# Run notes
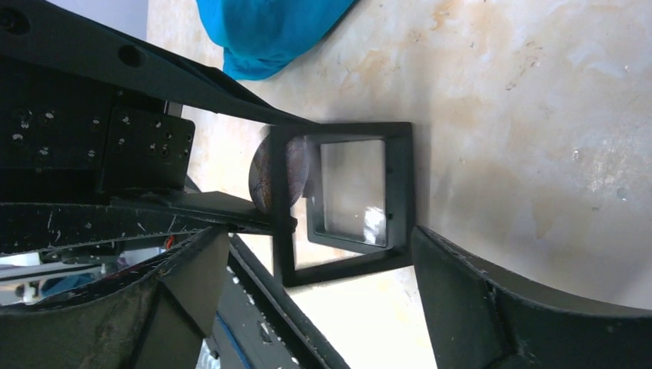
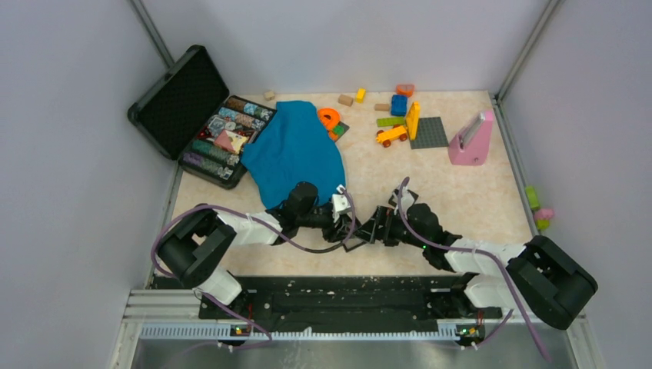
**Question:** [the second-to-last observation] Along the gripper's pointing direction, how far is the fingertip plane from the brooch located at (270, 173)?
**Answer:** 10 millimeters

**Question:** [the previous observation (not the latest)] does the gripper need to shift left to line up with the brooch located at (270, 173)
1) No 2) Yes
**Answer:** 2

